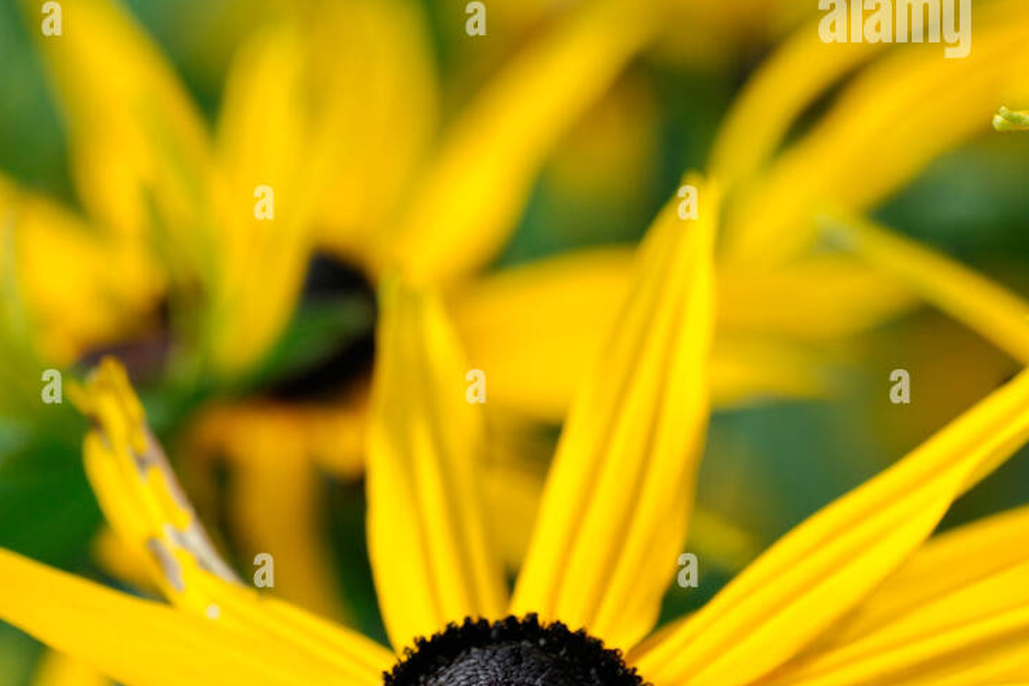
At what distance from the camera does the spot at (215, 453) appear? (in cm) Close to 26.8cm.
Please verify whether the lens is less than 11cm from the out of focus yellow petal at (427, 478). No
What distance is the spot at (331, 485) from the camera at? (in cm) The depth is 26.7cm.
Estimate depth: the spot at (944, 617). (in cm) The spot at (944, 617) sits about 19.5cm away.
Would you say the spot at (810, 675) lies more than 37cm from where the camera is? No
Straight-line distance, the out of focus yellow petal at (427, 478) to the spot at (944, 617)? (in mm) Looks like 36mm.
